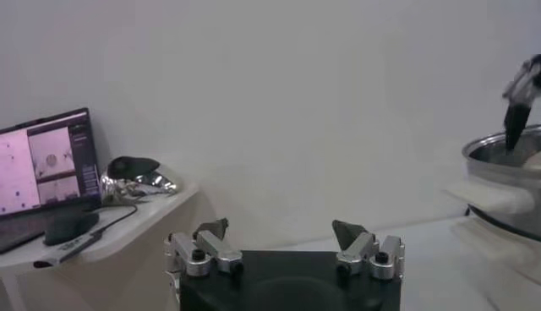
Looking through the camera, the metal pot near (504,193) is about 28.4 centimetres away.
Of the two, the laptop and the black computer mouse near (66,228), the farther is the laptop.
